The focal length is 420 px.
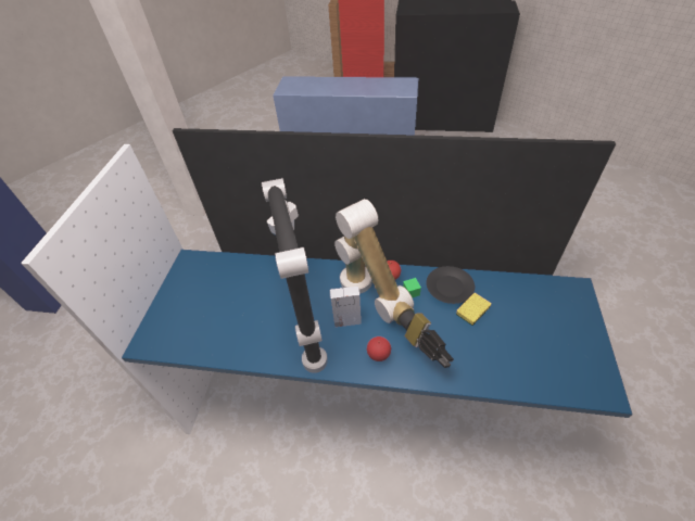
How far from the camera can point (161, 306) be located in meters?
1.54

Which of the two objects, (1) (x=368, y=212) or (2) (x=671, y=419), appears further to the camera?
(2) (x=671, y=419)

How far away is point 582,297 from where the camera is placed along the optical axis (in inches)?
57.55

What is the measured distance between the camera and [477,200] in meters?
1.68

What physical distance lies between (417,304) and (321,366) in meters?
0.41

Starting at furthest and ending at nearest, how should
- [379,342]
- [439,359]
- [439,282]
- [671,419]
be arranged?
[671,419]
[439,282]
[379,342]
[439,359]

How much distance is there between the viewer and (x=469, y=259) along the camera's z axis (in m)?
1.94

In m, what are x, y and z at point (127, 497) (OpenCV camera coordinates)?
(-0.921, 0.994, 1.759)

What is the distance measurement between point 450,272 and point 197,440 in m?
1.35

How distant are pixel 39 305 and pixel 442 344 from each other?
7.628 feet

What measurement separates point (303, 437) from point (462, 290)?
99.3cm

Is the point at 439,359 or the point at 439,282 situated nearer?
the point at 439,359

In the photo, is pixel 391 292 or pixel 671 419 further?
pixel 671 419

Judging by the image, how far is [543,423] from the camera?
1865 millimetres

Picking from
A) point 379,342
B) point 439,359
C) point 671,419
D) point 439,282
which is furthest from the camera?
point 671,419

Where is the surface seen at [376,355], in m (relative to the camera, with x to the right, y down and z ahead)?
(0.089, 0.294, 1.298)

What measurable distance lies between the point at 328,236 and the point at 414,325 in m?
0.78

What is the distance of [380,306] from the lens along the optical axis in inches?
54.86

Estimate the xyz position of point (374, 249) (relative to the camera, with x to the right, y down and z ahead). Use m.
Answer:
(0.083, -0.035, 1.304)

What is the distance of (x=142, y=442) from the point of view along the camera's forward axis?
6.263 ft

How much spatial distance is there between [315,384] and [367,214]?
1.10m

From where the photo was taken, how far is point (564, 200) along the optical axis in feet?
5.32

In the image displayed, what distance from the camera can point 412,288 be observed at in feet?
4.83
